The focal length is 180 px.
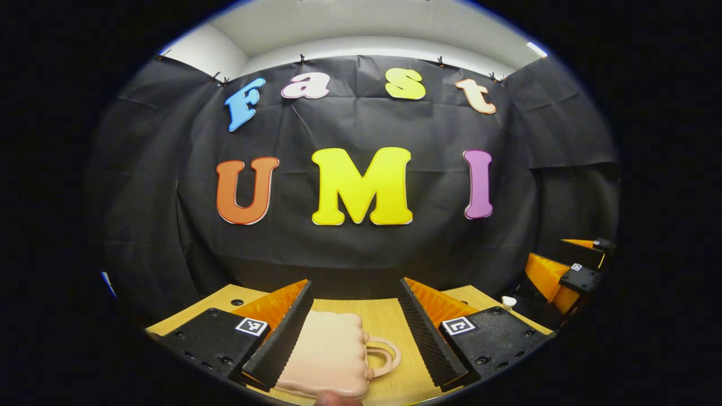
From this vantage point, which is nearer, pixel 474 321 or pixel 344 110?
pixel 474 321

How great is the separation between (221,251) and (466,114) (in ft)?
3.988

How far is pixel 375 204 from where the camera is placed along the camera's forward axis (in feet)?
1.847

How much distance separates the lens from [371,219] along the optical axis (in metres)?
0.562

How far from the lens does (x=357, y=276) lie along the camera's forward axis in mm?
561

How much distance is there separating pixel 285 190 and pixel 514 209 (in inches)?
36.35

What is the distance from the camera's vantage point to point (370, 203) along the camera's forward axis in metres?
0.562

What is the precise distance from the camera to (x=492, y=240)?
565 millimetres

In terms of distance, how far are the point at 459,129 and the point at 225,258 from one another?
1.120 metres

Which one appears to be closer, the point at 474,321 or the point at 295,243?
the point at 474,321

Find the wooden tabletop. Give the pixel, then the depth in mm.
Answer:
[389, 321], 431 mm

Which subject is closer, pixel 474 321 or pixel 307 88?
pixel 474 321

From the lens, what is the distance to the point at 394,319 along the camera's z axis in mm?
442

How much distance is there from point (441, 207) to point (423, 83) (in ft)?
2.006

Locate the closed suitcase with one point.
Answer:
(327, 352)

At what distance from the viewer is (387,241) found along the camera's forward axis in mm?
561

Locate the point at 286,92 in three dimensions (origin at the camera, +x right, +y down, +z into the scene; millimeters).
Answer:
(-305, -533, 559)

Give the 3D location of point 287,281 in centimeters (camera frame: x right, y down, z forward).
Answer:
(-26.4, 31.4, 55.9)

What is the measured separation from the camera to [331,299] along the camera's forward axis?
56.7 cm
